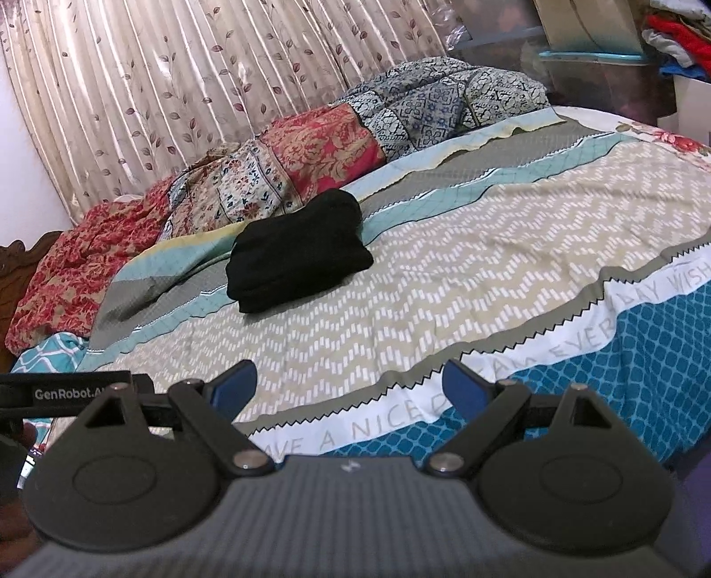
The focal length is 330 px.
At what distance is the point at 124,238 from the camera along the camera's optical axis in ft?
3.189

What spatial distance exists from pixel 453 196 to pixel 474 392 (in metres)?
0.468

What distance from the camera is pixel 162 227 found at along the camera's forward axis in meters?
0.955

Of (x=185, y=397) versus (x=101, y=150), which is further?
(x=101, y=150)

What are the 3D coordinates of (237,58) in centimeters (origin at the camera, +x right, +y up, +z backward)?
(-46.9, 96.4, -109.6)

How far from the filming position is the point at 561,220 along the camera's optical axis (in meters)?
0.340

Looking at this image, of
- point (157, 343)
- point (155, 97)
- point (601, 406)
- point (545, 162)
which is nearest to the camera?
point (601, 406)

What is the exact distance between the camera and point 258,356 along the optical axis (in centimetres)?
41.2

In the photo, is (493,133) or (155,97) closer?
(493,133)

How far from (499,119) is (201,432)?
2.954ft

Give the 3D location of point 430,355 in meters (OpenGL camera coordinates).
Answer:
(0.071, -0.059, -0.280)

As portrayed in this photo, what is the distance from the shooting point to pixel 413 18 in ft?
3.595

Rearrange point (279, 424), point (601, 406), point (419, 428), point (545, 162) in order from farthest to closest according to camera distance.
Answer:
point (545, 162)
point (279, 424)
point (419, 428)
point (601, 406)

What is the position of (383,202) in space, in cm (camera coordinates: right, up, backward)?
(6.4, 15.8, -60.1)

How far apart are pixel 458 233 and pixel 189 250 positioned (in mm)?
639

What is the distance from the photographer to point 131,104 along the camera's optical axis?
3.520 ft

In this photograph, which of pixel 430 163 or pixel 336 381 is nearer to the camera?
pixel 336 381

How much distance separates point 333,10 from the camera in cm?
105.0

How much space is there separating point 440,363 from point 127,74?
1635mm

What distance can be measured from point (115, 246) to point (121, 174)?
0.523m

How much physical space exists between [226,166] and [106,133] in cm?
82.2

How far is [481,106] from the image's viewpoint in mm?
712

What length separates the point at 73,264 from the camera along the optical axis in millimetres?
885
